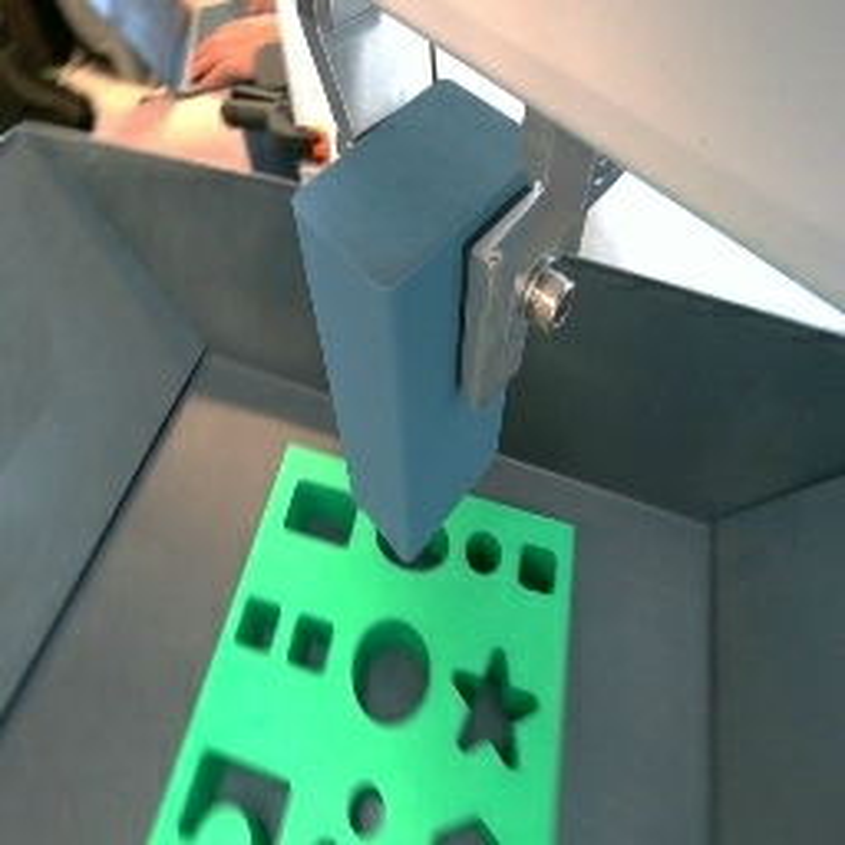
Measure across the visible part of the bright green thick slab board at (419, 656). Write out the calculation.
Physical span ≈ 23.4 cm
Edges: (219, 645), (566, 664)
Apparent span = √((566 - 219)² + (664 - 645)²) = 348 px
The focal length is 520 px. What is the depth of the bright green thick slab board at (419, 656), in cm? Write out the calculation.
Depth = focal length × physical span / apparent span = 520 × 23.4 / 348 = 35.0 cm
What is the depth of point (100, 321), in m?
0.464
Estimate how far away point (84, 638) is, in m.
0.403
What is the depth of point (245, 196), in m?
0.428
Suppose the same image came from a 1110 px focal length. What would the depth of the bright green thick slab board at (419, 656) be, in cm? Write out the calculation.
Depth = focal length × physical span / apparent span = 1110 × 23.4 / 348 = 74.6 cm
